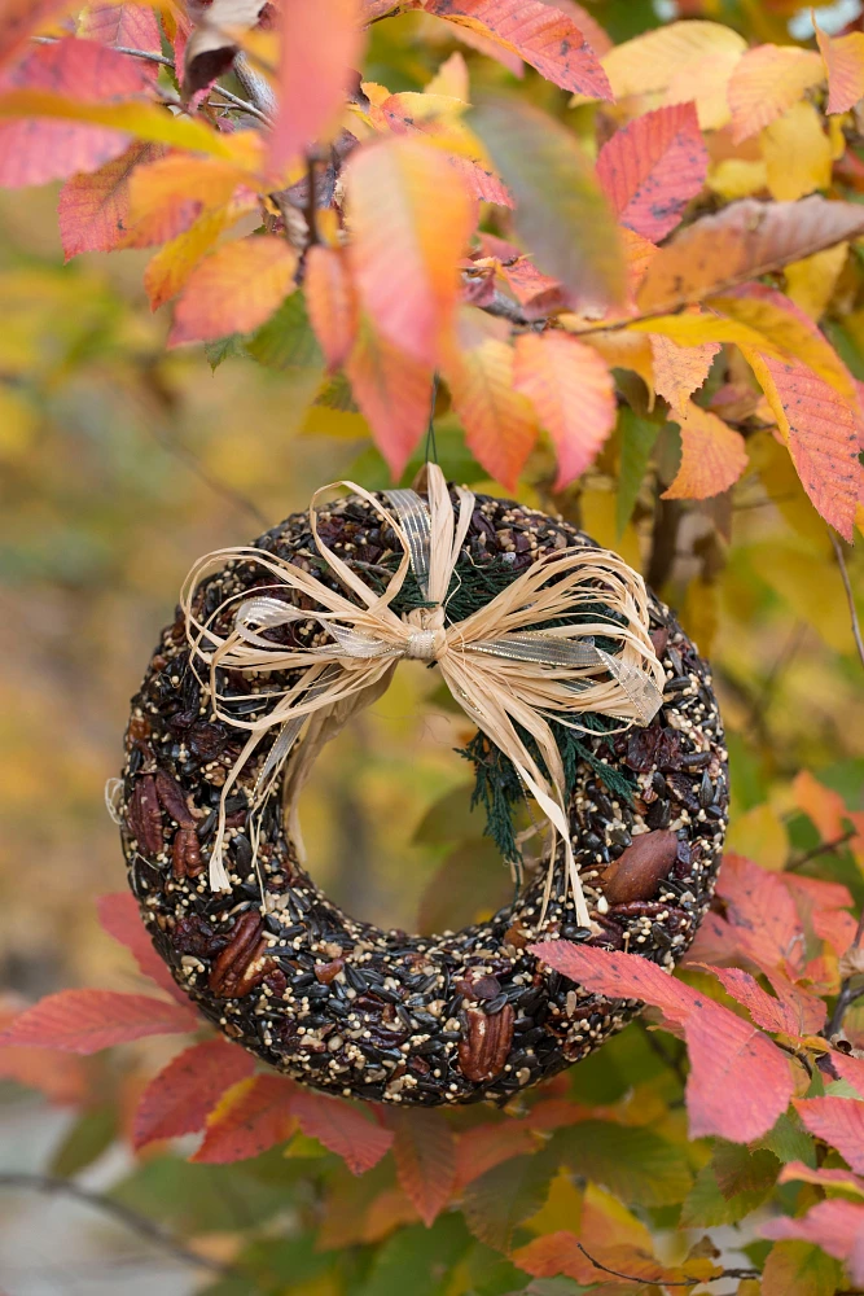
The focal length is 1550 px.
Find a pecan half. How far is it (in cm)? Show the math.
Pixel: (486, 1043)
Opposite edges: (473, 1080), (507, 1003)
Size in the image = √((507 − 473)² + (1080 − 1003)²) = 84 px
Actual size ≈ 3.0 cm
Depth = focal length × actual size / size in the image = 1550 × 3.0 / 84 = 55.4 cm
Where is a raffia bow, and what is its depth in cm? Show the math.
Pixel: (461, 655)
Opposite edges: (193, 655), (652, 651)
Size in the image = √((652 − 193)² + (655 − 651)²) = 459 px
Actual size ≈ 16.7 cm
Depth = focal length × actual size / size in the image = 1550 × 16.7 / 459 = 56.4 cm
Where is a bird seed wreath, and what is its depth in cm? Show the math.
Pixel: (538, 740)
Opposite edges: (237, 1041), (595, 548)
Size in the image = √((595 − 237)² + (1041 − 548)²) = 609 px
Actual size ≈ 22.5 cm
Depth = focal length × actual size / size in the image = 1550 × 22.5 / 609 = 57.3 cm
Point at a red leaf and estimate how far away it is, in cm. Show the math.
Pixel: (704, 1040)
Opposite edges: (551, 941), (779, 1115)
Size in the image = √((779 − 551)² + (1115 − 941)²) = 287 px
Actual size ≈ 9.1 cm
Depth = focal length × actual size / size in the image = 1550 × 9.1 / 287 = 49.1 cm
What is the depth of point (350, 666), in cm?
57.0
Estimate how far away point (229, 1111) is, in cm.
63.1
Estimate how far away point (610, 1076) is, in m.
0.699
